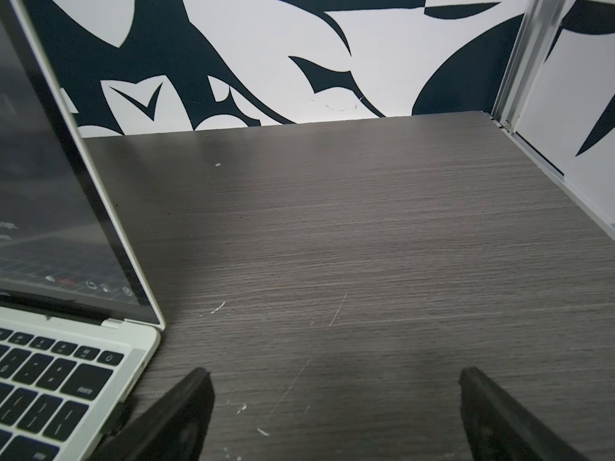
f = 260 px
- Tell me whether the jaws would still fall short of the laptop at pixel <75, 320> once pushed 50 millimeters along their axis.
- Yep.
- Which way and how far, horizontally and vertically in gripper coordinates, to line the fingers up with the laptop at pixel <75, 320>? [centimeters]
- To center the laptop at pixel <75, 320> on the tool axis, the gripper moves 19.6 centimeters to the left and 5.1 centimeters down.
